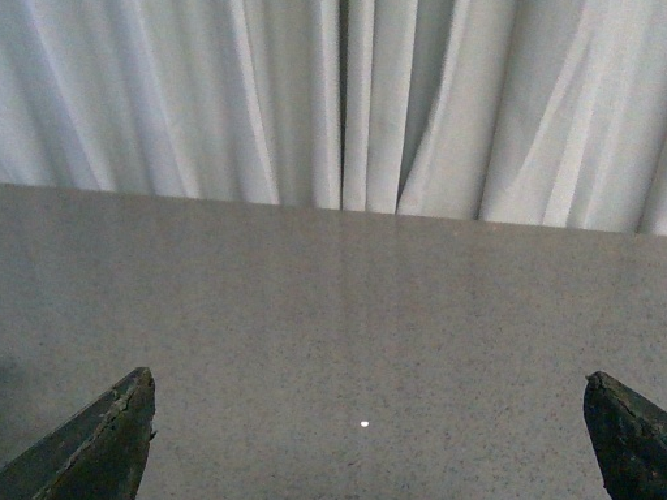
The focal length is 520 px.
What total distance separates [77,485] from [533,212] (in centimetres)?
62.1

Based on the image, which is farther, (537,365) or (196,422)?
(537,365)

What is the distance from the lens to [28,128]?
76.4 centimetres

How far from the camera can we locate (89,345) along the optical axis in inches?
18.33

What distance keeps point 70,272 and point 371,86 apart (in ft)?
1.296

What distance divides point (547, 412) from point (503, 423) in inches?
1.50

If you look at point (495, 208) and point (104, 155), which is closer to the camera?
point (495, 208)

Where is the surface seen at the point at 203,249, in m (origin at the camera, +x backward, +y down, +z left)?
(-0.616, -0.001, 0.154)

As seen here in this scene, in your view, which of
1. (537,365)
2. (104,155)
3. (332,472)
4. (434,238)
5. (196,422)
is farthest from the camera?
(104,155)

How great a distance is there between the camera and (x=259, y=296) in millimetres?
529

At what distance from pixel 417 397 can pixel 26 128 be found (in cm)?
69.9

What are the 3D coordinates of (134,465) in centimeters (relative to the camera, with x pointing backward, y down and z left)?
(-8.8, 3.8, 3.5)

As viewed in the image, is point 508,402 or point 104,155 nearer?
point 508,402

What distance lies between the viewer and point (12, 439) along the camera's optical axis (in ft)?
1.228

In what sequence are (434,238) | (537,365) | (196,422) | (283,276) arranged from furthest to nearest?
(434,238) → (283,276) → (537,365) → (196,422)

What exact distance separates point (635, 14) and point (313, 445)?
0.488 metres

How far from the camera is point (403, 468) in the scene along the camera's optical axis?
347 mm

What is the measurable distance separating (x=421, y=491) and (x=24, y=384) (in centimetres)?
33.3

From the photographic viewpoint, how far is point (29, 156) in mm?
783

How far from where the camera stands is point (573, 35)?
0.492 metres

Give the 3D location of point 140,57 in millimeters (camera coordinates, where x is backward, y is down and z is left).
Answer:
(-645, -238, 239)

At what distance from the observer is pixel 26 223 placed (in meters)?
0.684

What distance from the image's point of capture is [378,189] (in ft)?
2.152
